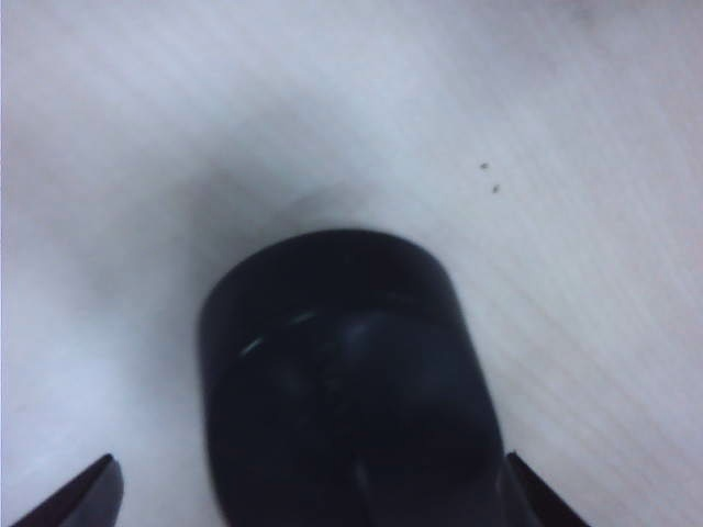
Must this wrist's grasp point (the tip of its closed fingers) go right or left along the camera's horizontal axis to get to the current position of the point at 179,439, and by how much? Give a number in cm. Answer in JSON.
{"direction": "left", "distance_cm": 3.8}

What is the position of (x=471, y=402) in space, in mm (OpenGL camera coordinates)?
(24, -29, -105)

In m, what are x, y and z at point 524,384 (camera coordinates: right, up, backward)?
(0.045, -0.033, -0.135)

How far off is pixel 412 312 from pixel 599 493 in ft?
0.313

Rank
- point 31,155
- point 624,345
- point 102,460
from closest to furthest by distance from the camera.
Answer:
point 102,460 → point 31,155 → point 624,345

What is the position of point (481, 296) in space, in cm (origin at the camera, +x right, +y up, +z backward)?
(3.2, -0.9, -12.8)

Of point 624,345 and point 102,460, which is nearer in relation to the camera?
point 102,460

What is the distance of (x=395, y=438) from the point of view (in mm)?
100

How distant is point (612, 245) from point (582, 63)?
0.045m

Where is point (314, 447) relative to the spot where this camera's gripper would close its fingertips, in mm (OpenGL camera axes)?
(0, 0, -4)

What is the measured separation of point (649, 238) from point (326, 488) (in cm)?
9.9

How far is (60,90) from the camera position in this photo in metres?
0.109

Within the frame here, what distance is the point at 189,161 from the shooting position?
115 mm

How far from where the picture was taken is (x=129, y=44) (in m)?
0.108

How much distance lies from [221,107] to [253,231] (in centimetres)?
2.9

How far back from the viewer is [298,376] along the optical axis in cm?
9.6

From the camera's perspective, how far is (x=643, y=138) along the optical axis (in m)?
0.121

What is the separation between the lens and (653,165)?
123mm

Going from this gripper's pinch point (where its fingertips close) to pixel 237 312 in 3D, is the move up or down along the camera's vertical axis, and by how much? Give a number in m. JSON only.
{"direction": "up", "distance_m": 0.027}

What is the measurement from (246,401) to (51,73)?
8.2 cm

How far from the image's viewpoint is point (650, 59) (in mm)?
117

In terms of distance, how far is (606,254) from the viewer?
0.420ft

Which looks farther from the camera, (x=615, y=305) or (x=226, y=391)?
(x=615, y=305)

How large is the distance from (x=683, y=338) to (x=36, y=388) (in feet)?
0.554

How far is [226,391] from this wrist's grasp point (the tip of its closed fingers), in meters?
0.020

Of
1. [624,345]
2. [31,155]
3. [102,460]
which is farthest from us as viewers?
[624,345]

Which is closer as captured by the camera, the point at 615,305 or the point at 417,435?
the point at 417,435
